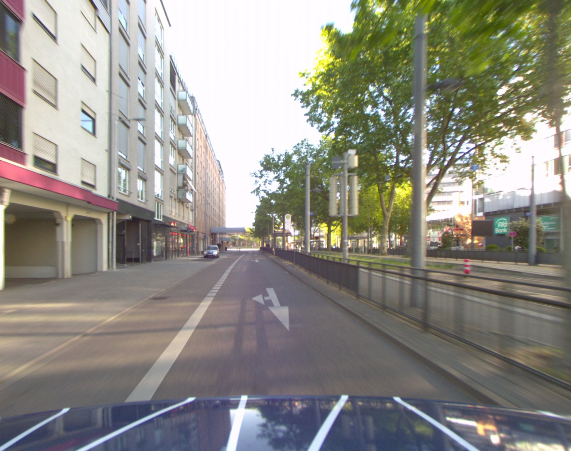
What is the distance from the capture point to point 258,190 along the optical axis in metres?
28.2

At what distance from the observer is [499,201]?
52.8 m

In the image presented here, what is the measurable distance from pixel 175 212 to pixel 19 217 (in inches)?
759

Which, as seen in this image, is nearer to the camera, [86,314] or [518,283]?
[86,314]

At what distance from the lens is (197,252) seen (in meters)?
44.0

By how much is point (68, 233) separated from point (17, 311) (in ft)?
21.9

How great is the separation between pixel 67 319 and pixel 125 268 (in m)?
12.8

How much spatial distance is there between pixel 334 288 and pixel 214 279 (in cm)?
635

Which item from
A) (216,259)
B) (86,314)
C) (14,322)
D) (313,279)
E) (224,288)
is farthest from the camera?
(216,259)

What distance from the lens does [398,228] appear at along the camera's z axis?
7557cm

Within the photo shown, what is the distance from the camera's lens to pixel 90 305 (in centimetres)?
716

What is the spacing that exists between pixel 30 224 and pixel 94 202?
19.7 feet

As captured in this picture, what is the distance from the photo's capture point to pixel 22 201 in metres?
9.46

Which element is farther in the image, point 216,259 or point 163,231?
point 216,259

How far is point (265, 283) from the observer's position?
11.8m

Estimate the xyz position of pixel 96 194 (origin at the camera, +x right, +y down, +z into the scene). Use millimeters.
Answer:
(-10046, -1653, 14603)

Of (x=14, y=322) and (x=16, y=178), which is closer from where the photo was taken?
(x=14, y=322)

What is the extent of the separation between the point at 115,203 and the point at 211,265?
10.0m

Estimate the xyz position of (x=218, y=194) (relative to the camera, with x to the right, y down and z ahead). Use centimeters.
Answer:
(-1837, -819, 7850)

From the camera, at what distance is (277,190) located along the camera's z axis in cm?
2950

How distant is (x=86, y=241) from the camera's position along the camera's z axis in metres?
15.2

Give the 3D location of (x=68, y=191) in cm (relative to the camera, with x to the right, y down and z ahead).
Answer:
(-820, -129, 1026)

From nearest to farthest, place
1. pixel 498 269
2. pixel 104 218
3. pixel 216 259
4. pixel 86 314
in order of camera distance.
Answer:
pixel 86 314 → pixel 104 218 → pixel 498 269 → pixel 216 259
